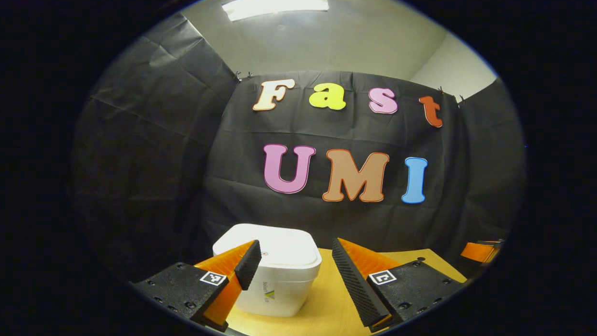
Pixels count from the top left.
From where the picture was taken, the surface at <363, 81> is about 759 millimeters away.
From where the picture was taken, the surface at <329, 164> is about 749 millimeters away.
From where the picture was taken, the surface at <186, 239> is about 667 millimeters away.
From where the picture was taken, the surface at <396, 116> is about 676 millimeters away.
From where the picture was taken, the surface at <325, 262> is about 562 millimeters away.
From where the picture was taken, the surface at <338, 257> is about 122 millimeters away.
